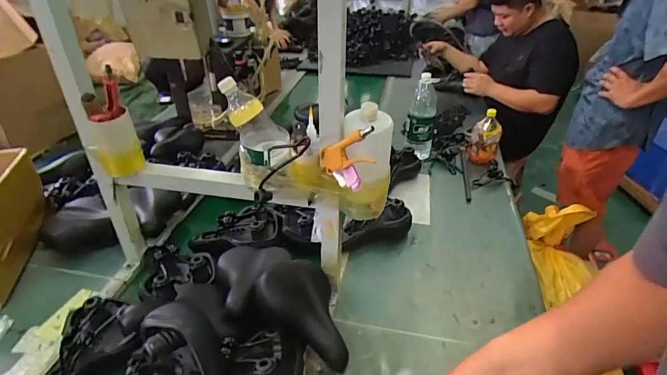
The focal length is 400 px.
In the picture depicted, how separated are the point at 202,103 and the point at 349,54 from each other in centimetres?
90.1

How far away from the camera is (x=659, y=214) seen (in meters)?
0.360

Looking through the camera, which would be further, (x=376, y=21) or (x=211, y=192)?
(x=376, y=21)

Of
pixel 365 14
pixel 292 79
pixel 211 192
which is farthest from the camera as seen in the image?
pixel 365 14

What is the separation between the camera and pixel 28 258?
102.8cm

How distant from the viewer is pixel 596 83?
133.5 centimetres

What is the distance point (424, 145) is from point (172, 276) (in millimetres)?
932

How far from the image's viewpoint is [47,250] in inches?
41.70

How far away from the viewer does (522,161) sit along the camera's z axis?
204.2 centimetres

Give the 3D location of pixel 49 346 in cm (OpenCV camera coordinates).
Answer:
(-60.1, 33.6, 84.0)

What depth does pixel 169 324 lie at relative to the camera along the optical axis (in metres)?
0.657

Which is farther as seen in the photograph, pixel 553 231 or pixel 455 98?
pixel 455 98

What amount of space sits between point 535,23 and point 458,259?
3.789 ft

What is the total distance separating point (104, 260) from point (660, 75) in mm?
1586

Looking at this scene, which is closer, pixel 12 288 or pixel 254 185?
pixel 254 185

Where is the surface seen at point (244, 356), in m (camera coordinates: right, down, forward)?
(-0.167, 0.318, 0.750)

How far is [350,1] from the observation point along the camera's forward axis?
8.812 ft

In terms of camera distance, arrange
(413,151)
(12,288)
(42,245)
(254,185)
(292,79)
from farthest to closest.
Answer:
(292,79) > (413,151) > (42,245) > (12,288) > (254,185)

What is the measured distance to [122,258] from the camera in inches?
42.22

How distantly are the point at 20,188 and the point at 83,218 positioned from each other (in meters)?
0.193

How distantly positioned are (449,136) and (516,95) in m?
0.399

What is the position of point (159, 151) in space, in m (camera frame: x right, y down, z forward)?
(-0.582, -0.120, 1.325)

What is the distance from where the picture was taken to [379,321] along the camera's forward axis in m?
0.902
